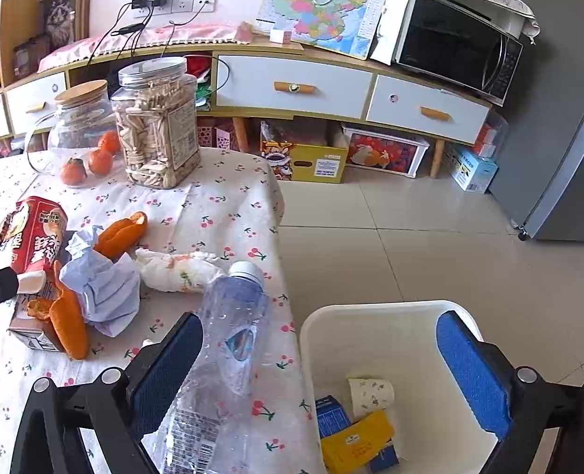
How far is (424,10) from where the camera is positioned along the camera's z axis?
0.561 meters

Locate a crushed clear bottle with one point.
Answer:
(228, 342)

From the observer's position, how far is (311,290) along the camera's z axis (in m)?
0.642

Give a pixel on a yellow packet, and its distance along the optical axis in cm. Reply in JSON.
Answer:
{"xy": [356, 443], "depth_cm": 36.3}

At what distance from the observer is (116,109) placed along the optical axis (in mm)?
267

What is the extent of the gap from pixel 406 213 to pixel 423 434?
69.2cm

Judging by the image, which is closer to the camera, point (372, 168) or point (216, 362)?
point (216, 362)

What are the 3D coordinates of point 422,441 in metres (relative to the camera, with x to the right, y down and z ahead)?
(0.198, 0.331, 0.341)

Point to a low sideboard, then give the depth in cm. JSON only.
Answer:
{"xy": [303, 89], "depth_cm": 78.7}

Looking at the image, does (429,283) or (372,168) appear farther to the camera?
(372,168)

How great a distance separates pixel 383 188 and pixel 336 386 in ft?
2.348

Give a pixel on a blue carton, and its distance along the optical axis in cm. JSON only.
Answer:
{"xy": [333, 417], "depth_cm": 40.3}

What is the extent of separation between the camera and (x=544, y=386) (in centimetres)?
4.9

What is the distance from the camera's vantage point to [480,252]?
79.3cm

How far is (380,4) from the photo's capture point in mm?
725

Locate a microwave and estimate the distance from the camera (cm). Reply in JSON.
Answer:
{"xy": [457, 52], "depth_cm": 64.7}

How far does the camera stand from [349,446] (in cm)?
35.8

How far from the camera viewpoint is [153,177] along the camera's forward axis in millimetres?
324

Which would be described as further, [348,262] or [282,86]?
[282,86]

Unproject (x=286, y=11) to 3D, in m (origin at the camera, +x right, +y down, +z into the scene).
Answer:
(-0.042, -0.780, 0.777)

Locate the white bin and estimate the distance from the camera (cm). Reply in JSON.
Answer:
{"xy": [392, 309], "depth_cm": 31.2}

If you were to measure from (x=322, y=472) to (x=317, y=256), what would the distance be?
576 mm

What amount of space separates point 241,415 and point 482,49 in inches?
41.86
